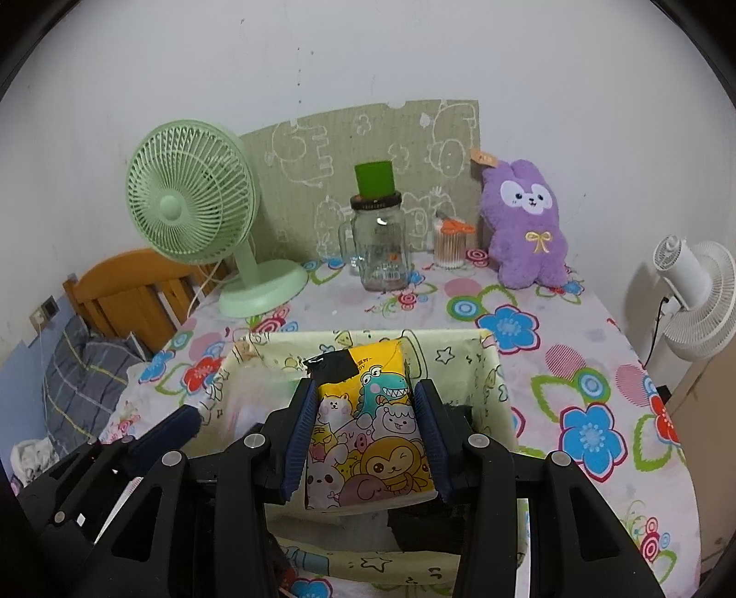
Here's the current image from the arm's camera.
The camera's distance to the point at (374, 334) comes out to 197 mm.
Judging by eye, the point at (482, 261) is 456 mm from the camera.
Measured from the camera, the point at (206, 488) is 61 mm away.
